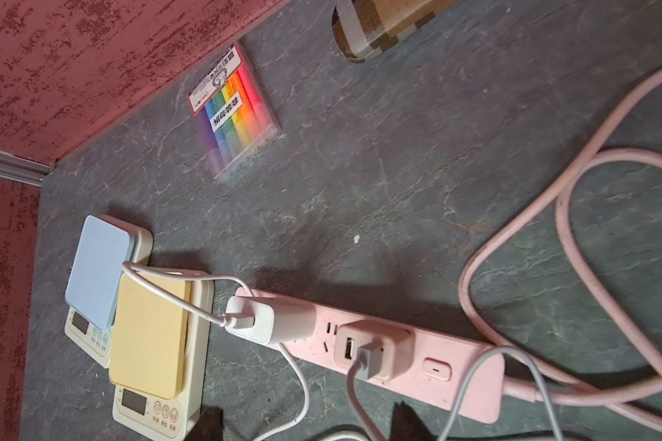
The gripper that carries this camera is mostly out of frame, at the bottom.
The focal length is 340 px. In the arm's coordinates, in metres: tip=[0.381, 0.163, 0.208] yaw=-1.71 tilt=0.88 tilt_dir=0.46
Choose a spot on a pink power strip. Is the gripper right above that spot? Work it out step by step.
Pink power strip: pixel (445, 355)
Spot straight below the gripper: (304, 429)
Error right in the picture ≈ 0.001 m
Error up in the picture ≈ 0.006 m
Picture right, in the arm's axes = (cos(yaw), sin(yaw)) = (cos(-1.71), sin(-1.71)) = (-0.139, -0.990)
Picture up, in the arm's axes = (-sin(yaw), cos(yaw)) = (0.990, -0.139)
Move = error right × picture right + error up × picture up = 0.001 × (-0.139, -0.990) + 0.006 × (0.990, -0.139) = (0.006, -0.002) m
New position = tip + move = (0.381, 0.163) + (0.006, -0.002) = (0.387, 0.161) m
Length of the move = √(0.006² + (-0.002)²) = 0.006 m
Lined up (within 0.02 m)? 0.006 < 0.02, so yes
